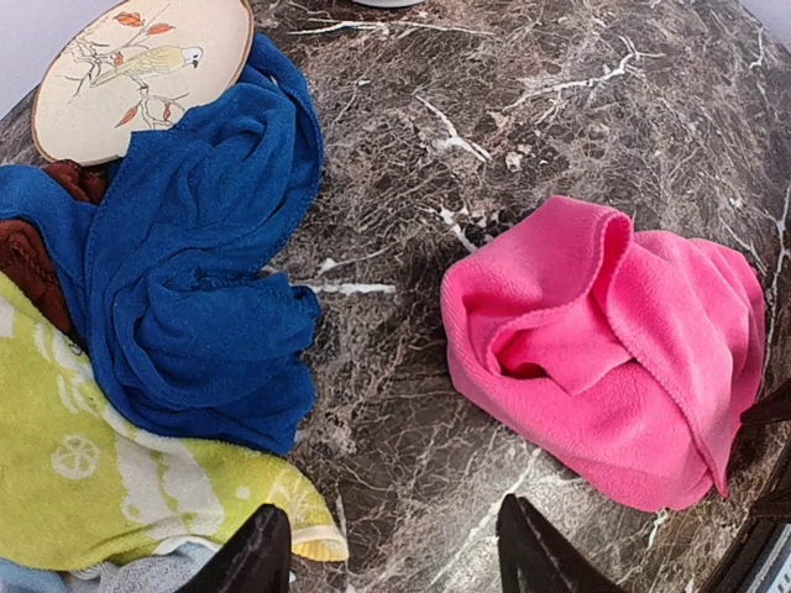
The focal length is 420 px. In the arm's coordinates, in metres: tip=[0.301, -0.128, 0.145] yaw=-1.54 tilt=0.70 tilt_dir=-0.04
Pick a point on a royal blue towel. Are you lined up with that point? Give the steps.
Royal blue towel: at (195, 340)
Spot straight below the gripper: (378, 463)
Offset right in the image ≈ -0.087 m
Offset up in the image ≈ 0.060 m
Image right, in the arm's axes = (cos(yaw), sin(yaw)) = (cos(-1.54), sin(-1.54)) = (0.031, -1.000)
Image up, in the arm's axes = (-sin(yaw), cos(yaw)) = (1.000, 0.031)
Move = offset right × image right + offset up × image up = -0.087 × (0.031, -1.000) + 0.060 × (1.000, 0.031) = (0.057, 0.089) m
New position = tip + move = (0.301, -0.128) + (0.057, 0.089) = (0.358, -0.039) m
Length of the move = √(0.057² + 0.089²) = 0.106 m
Lined up (within 0.02 m)? 0.106 ≥ 0.02, so no
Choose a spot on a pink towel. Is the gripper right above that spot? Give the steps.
Pink towel: at (608, 340)
Spot straight below the gripper: (378, 463)
Offset right in the image ≈ 0.114 m
Offset up in the image ≈ 0.058 m
Image right, in the arm's axes = (cos(yaw), sin(yaw)) = (cos(-1.54), sin(-1.54)) = (0.031, -1.000)
Image up, in the arm's axes = (-sin(yaw), cos(yaw)) = (1.000, 0.031)
Move = offset right × image right + offset up × image up = 0.114 × (0.031, -1.000) + 0.058 × (1.000, 0.031) = (0.062, -0.112) m
New position = tip + move = (0.301, -0.128) + (0.062, -0.112) = (0.363, -0.240) m
Length of the move = √(0.062² + (-0.112)²) = 0.128 m
Lined up (within 0.02 m)? 0.128 ≥ 0.02, so no
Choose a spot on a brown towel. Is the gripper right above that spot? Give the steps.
Brown towel: at (26, 262)
Spot straight below the gripper: (378, 463)
Offset right in the image ≈ -0.211 m
Offset up in the image ≈ 0.102 m
Image right, in the arm's axes = (cos(yaw), sin(yaw)) = (cos(-1.54), sin(-1.54)) = (0.031, -1.000)
Image up, in the arm's axes = (-sin(yaw), cos(yaw)) = (1.000, 0.031)
Move = offset right × image right + offset up × image up = -0.211 × (0.031, -1.000) + 0.102 × (1.000, 0.031) = (0.095, 0.214) m
New position = tip + move = (0.301, -0.128) + (0.095, 0.214) = (0.396, 0.086) m
Length of the move = √(0.095² + 0.214²) = 0.234 m
Lined up (within 0.02 m)? 0.234 ≥ 0.02, so no
